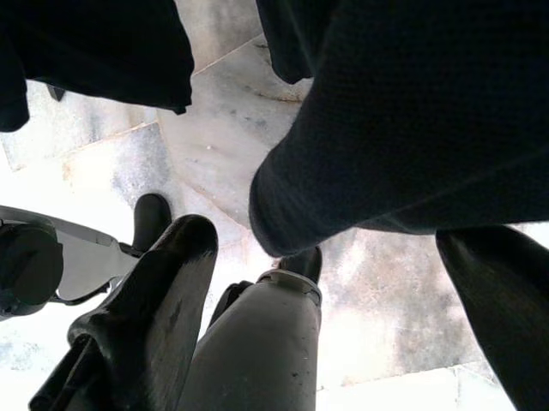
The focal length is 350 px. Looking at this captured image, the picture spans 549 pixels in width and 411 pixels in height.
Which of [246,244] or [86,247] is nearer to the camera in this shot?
[86,247]

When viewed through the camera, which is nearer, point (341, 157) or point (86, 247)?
point (341, 157)

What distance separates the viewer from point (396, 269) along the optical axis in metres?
0.586

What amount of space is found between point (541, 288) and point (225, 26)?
0.655 m

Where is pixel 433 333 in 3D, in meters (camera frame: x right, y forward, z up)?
(0.269, 0.577, -0.220)

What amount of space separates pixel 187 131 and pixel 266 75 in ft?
0.570

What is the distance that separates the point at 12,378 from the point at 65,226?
1.840ft

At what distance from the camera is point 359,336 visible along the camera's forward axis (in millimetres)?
595

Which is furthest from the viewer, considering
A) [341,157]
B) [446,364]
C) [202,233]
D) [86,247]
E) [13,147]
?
[13,147]

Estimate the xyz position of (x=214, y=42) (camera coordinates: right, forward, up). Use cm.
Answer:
(-10.8, 61.6, 28.9)

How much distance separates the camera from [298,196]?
0.259 feet

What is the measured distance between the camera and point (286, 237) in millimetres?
102

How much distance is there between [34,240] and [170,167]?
0.342m

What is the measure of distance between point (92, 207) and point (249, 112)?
0.353 meters

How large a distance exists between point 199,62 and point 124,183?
265 mm

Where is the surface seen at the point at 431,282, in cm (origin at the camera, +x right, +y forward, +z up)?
(26.5, 57.8, -13.5)

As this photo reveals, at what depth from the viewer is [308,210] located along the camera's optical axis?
0.079 metres

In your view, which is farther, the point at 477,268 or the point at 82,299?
the point at 82,299

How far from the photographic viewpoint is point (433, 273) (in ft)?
1.893

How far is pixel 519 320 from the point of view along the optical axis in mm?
69

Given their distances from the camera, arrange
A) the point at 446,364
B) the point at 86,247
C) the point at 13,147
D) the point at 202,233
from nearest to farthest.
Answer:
the point at 202,233 → the point at 86,247 → the point at 446,364 → the point at 13,147

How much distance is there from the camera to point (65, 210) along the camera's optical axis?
668 millimetres

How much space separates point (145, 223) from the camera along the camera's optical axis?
0.612 meters
